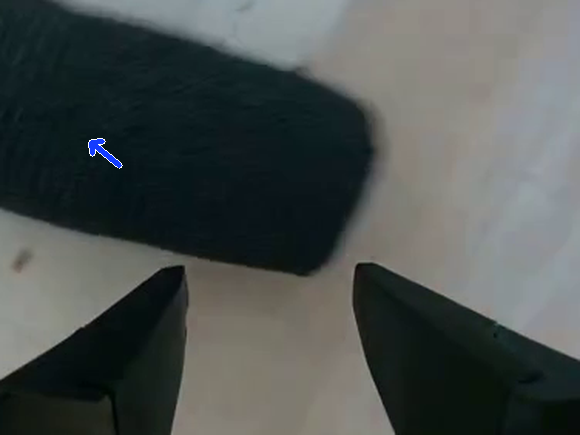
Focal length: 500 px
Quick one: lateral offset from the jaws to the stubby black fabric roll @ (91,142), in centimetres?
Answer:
left: 3.9
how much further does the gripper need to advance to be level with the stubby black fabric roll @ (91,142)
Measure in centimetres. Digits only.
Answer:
0.8
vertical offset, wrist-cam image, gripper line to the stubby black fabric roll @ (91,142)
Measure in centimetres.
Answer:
up: 2.9
